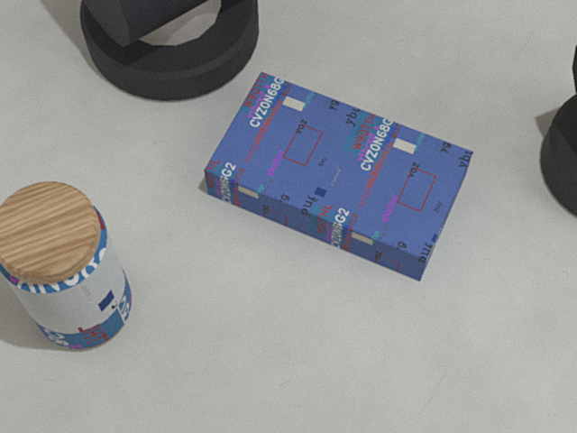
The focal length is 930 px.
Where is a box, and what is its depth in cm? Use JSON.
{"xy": [338, 174], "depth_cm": 64.8}
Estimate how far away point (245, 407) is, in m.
0.610
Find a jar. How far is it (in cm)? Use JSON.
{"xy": [63, 264], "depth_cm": 52.3}
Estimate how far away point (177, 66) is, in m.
0.694
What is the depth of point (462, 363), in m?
0.623
